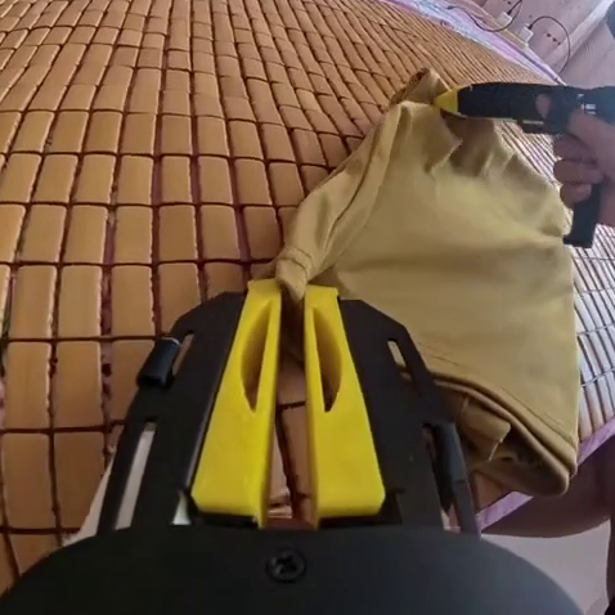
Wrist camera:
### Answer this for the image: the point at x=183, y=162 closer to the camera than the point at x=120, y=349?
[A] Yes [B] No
[B] No

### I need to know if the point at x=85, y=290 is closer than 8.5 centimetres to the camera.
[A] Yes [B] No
[B] No

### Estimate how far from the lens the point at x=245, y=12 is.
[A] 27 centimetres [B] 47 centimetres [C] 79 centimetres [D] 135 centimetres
[B] 47 centimetres

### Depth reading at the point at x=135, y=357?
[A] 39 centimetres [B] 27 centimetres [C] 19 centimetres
[C] 19 centimetres

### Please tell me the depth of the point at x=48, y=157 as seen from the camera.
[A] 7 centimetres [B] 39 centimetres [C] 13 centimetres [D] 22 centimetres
[D] 22 centimetres

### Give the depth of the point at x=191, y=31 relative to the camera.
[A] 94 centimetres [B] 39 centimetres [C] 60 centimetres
[B] 39 centimetres

